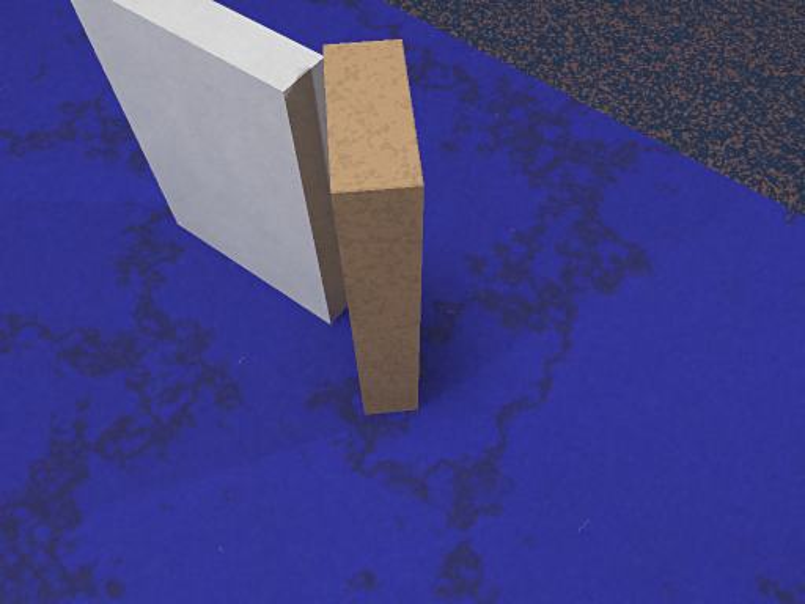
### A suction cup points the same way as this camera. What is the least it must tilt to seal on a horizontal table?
About 31°

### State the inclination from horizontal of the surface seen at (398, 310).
About 90°

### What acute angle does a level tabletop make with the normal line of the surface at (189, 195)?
About 0°

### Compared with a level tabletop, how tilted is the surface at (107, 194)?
About 0°

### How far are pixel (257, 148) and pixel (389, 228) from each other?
About 0.129 meters

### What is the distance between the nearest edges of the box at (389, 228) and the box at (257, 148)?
About 0.005 meters

